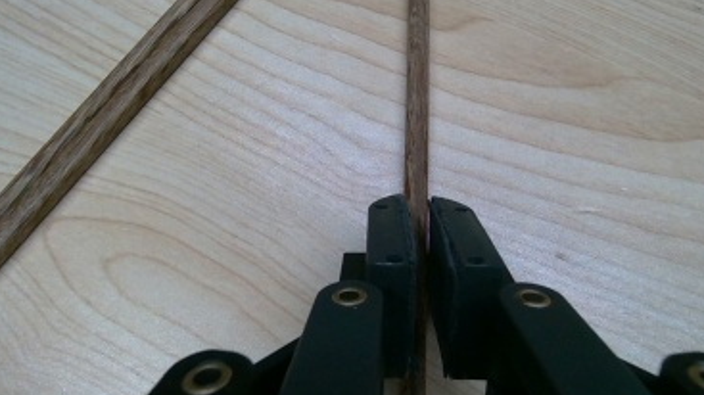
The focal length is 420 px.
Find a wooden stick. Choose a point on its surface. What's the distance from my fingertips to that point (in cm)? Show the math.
Where the fingertips would meet: at (415, 242), depth ≈ 11.2 cm
Wooden stick: at (46, 179), depth ≈ 11.6 cm
Ahead = object depth - fingertip depth = 11.6 - 11.2 = 0.4 cm
Right of the fingertips ≈ -10.3 cm
Down from the fingertips ≈ -1.7 cm
Distance = sqrt(ahead^2 + right^2 + down^2) = sqrt(0.4^2 + (-10.3)^2 + (-1.7)^2) = 10.4 cm
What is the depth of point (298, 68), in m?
0.136
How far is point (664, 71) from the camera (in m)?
0.139
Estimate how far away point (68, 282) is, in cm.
10.9
